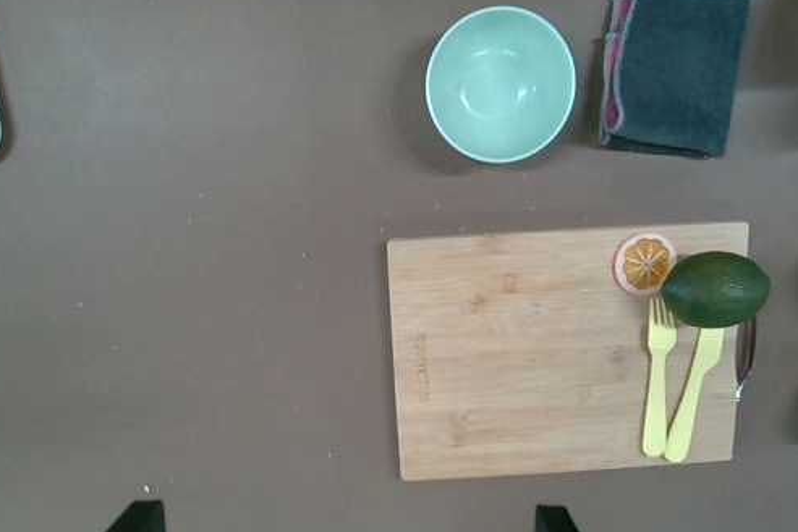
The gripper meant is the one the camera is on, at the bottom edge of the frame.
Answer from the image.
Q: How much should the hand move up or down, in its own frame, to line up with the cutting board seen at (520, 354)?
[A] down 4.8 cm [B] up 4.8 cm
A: A
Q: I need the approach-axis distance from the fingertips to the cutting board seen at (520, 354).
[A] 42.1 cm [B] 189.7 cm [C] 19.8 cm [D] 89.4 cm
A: A
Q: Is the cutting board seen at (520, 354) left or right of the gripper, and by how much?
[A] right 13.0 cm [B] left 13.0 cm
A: A
